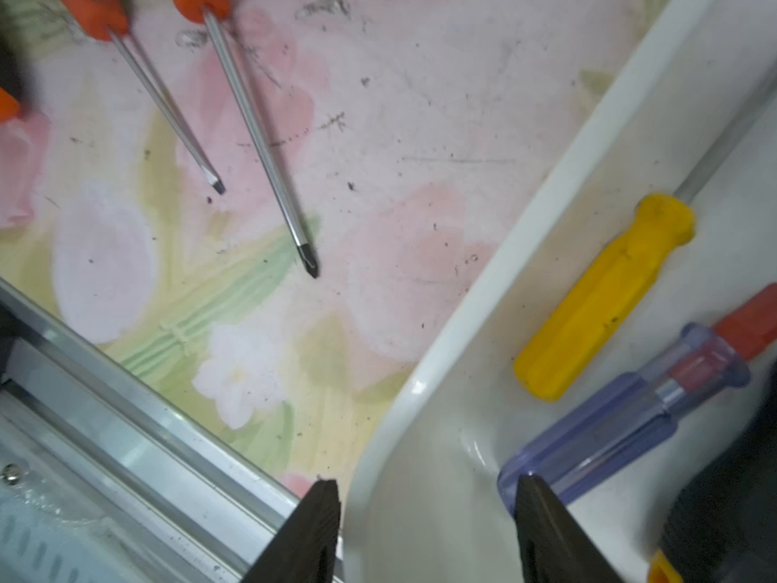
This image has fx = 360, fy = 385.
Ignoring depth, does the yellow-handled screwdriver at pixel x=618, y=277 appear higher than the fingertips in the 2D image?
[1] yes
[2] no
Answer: 1
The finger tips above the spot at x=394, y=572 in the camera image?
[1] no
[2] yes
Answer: 2
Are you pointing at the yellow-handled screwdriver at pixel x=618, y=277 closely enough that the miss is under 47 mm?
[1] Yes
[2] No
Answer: 2
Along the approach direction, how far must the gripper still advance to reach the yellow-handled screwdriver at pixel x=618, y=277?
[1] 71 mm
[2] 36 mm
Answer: 2
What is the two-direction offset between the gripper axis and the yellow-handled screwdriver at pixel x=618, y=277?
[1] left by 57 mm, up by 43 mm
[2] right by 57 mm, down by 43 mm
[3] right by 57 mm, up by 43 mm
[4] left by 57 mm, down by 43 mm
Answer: 3
